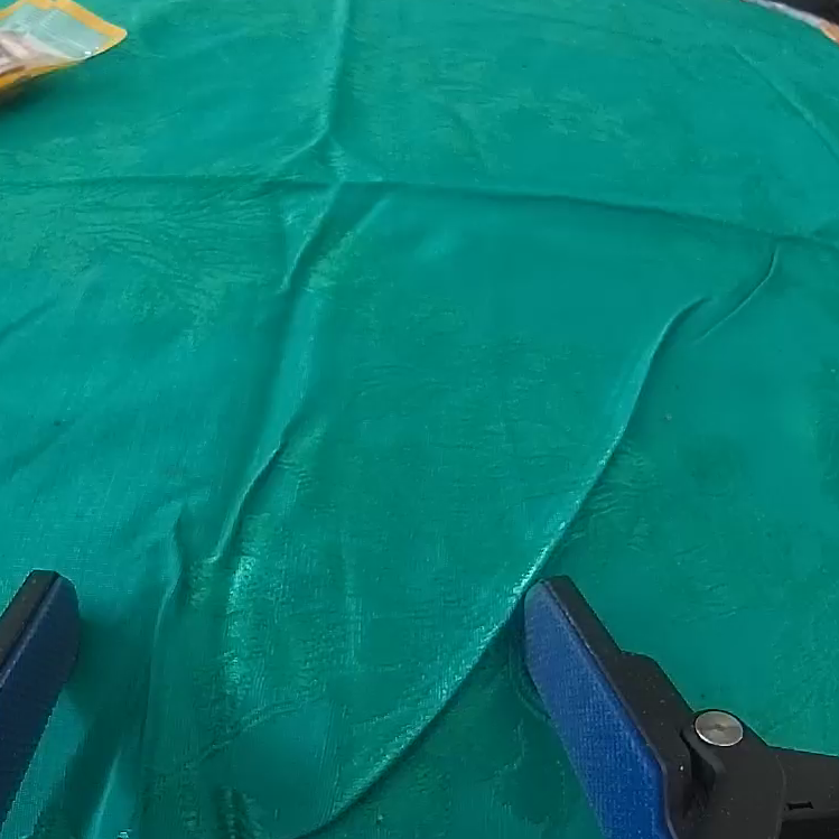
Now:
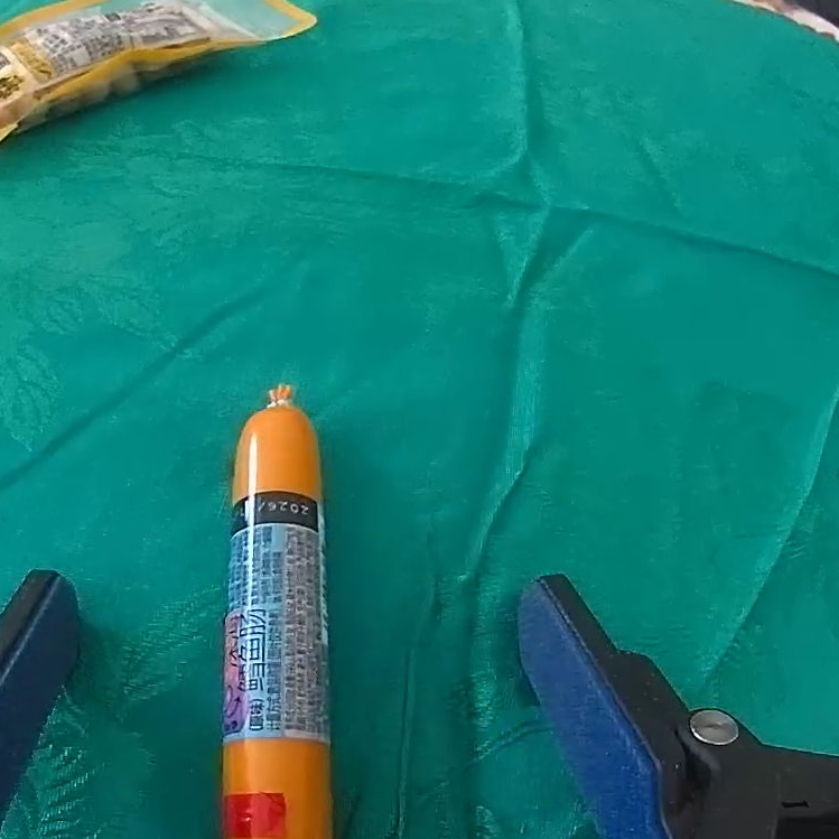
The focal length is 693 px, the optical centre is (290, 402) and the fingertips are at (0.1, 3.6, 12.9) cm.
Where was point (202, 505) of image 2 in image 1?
out of view
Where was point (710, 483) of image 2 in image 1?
[501, 443]
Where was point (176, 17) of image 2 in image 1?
out of view
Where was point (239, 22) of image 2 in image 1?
[56, 47]
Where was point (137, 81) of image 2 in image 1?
out of view
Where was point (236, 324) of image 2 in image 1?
[19, 339]
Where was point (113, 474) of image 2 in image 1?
out of view
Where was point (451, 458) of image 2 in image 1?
[208, 445]
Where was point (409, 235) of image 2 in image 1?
[192, 233]
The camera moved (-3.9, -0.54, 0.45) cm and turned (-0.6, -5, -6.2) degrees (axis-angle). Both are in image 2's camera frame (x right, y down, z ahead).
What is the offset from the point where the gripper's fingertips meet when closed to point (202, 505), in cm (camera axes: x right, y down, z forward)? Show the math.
Match in image 1: out of view, so can't triangulate
Depth ≈ 13.5 cm
Right of the camera = (x - centre x) · depth / focal length = (202 - 290) · 13.5 / 693 = -1.7 cm
Down from the camera = (y - centre y) · depth / focal length = (505 - 402) · 13.5 / 693 = 2.0 cm
Offset = (right, down, depth) - fingertips = (-1.7, 2.0, 13.5) - (0.1, 3.6, 12.9) = (-1.8, -1.6, 0.6) cm
Would closing now pinch that exact spot? maybe
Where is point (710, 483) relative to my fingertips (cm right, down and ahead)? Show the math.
Match in image 1: (501, 443)
Lens distortion: too large to triangulate
Depth ≈ 13.5 cm
Right of the camera ≈ 9.5 cm
Down from the camera ≈ 1.8 cm
Offset = (right, down, depth) - fingertips = (9.5, 1.8, 13.5) - (0.1, 3.6, 12.9) = (9.4, -1.8, 0.6) cm
Would closing now pinch that exact spot? no
